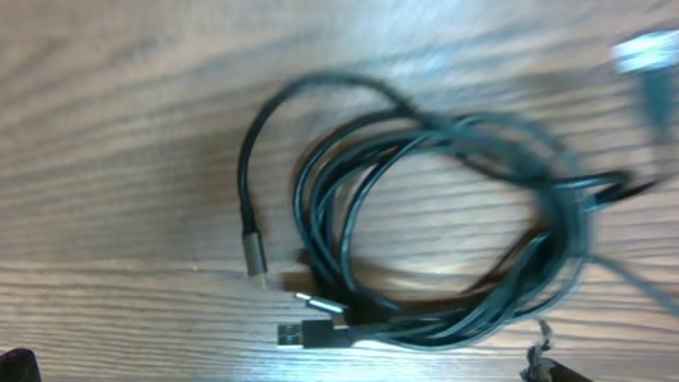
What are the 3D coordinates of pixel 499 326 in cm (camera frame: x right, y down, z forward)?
(8.7, 7.4, 27.6)

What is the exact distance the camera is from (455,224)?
0.869 feet

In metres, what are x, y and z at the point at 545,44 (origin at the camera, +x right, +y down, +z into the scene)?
(0.098, -0.070, 0.249)

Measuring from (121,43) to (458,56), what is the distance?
16.8 centimetres

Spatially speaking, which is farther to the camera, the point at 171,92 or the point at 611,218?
the point at 611,218

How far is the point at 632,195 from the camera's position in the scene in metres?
0.266

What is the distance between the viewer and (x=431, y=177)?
260 millimetres

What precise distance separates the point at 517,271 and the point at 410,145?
0.088 metres

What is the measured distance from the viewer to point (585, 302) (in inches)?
10.87

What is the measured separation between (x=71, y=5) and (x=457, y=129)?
0.203 meters

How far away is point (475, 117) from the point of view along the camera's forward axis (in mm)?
254

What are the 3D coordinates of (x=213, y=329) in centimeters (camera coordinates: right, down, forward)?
(-7.1, 7.9, 27.2)

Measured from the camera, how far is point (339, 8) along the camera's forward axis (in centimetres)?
24.2

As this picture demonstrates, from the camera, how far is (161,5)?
237mm

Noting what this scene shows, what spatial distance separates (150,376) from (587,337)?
0.812 ft

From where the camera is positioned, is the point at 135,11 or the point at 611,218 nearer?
the point at 135,11

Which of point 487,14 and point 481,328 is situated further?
point 481,328

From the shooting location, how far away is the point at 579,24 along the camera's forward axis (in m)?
0.248

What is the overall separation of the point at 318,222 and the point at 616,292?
0.536 feet

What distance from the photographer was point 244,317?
271 mm

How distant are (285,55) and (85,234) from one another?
0.146 m
